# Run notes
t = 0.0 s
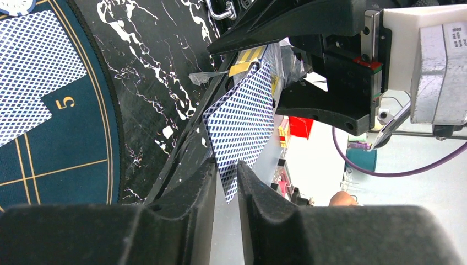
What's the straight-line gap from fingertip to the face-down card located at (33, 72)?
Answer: Approximately 19.5cm.
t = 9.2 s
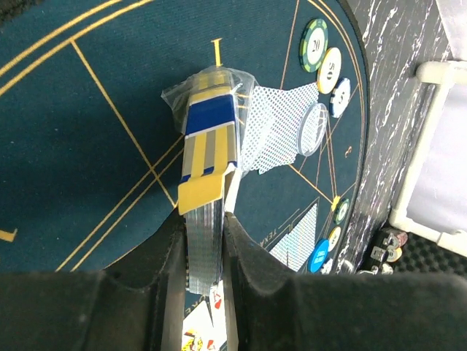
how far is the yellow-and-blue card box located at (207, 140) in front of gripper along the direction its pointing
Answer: Approximately 1.2cm.
